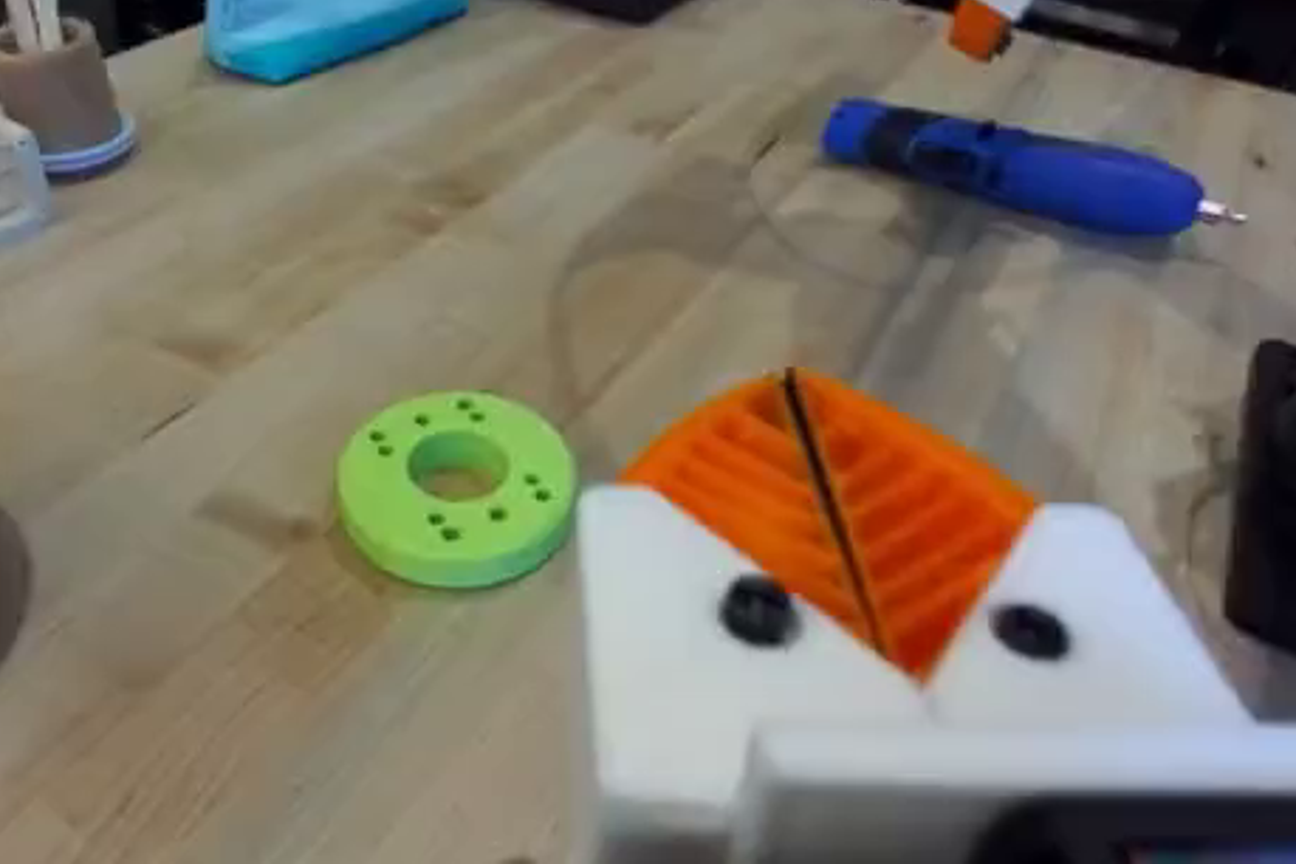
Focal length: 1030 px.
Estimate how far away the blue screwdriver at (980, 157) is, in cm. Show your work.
Real span: about 24.4 cm
Edge pixels: (830, 120), (1238, 222)
Apparent span = sqrt((1238 - 830)^2 + (222 - 120)^2) = 421 px
Depth = focal length * real span / apparent span = 1030 * 24.4 / 421 = 59.7 cm
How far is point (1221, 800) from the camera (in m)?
0.089
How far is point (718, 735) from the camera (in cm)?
10.2
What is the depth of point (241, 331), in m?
0.470
